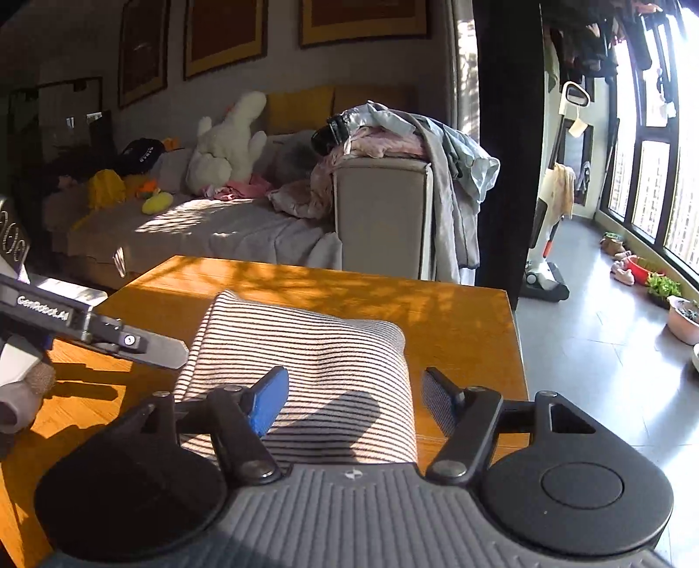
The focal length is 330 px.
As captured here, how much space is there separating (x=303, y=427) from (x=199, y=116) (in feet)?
7.13

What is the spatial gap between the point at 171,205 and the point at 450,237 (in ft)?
4.26

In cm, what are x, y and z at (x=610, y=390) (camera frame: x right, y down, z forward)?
(94.4, 34.3, 88.4)

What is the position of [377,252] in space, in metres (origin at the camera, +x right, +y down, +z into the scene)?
(0.062, -0.114, 0.840)

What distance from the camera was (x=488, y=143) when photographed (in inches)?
40.05

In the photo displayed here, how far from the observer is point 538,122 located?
95.1 centimetres

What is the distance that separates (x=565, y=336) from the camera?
1193 mm

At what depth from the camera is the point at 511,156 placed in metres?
1.03

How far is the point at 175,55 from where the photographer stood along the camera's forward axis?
1.54 meters

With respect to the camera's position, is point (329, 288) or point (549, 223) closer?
point (329, 288)

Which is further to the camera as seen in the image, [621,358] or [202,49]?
[202,49]

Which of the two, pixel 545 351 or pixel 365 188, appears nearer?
pixel 365 188

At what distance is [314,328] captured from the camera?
0.22 m

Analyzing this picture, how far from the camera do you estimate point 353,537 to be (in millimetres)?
40

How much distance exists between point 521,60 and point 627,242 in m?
2.28

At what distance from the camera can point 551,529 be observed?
1.38 inches

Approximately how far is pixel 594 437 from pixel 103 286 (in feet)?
6.37

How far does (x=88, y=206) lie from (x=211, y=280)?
1.87 metres

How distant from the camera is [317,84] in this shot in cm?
142.0

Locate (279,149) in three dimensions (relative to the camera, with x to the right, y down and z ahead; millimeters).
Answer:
(-334, -669, 1350)

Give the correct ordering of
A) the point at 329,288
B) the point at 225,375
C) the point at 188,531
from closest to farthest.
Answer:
the point at 188,531 → the point at 225,375 → the point at 329,288

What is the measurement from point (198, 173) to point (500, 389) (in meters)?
1.69

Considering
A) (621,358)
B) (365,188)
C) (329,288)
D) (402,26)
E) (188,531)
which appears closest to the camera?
(188,531)
